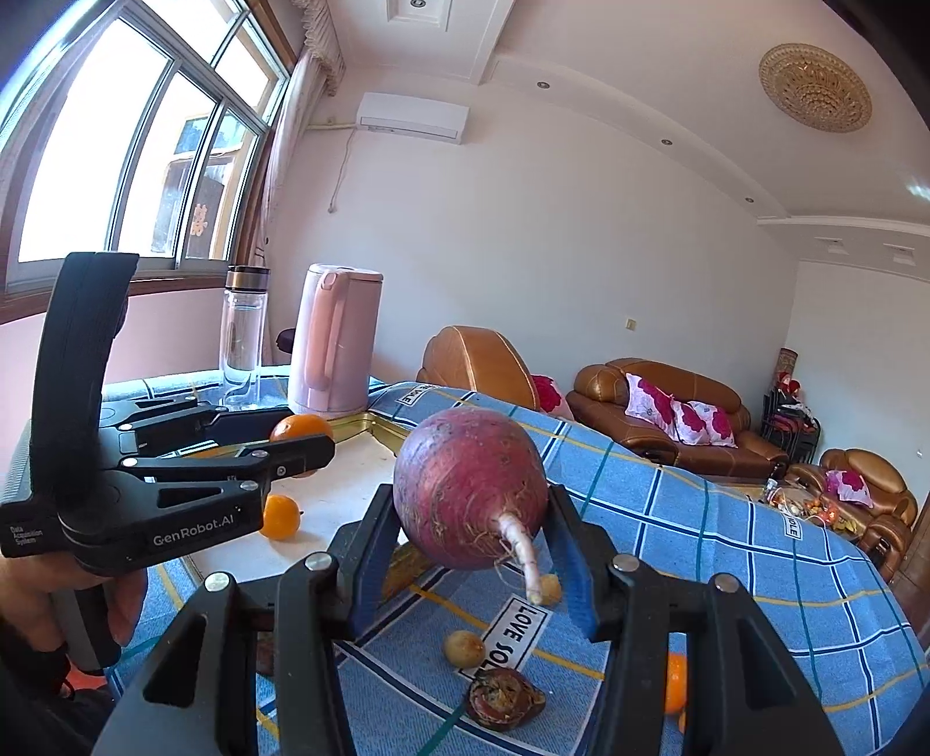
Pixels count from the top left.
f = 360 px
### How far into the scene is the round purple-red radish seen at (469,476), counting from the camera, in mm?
92 mm

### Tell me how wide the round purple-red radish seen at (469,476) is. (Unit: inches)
1.7 in

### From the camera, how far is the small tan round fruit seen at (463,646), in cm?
18.1 cm

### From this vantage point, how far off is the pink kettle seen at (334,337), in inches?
18.1 in

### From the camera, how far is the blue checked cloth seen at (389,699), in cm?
14.8 cm

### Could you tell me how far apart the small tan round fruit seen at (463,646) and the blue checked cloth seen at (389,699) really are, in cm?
5.8 cm

